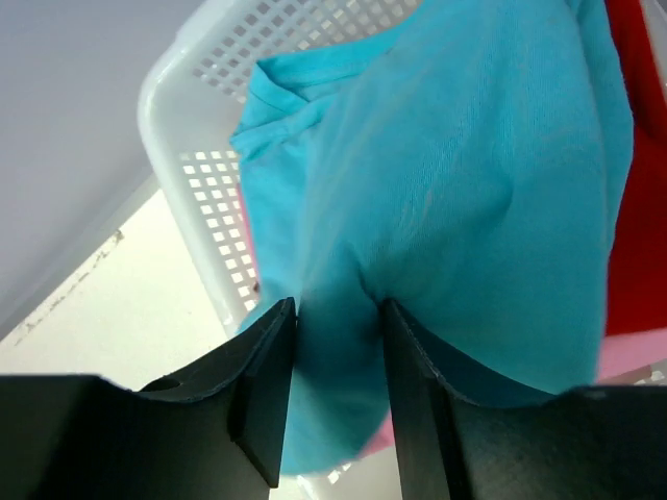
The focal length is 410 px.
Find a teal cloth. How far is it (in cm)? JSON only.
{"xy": [436, 164], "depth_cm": 14.6}
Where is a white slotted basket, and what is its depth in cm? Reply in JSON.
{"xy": [193, 93], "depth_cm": 26.7}
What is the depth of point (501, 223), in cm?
14.9
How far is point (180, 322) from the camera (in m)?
0.431
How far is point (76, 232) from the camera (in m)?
0.464
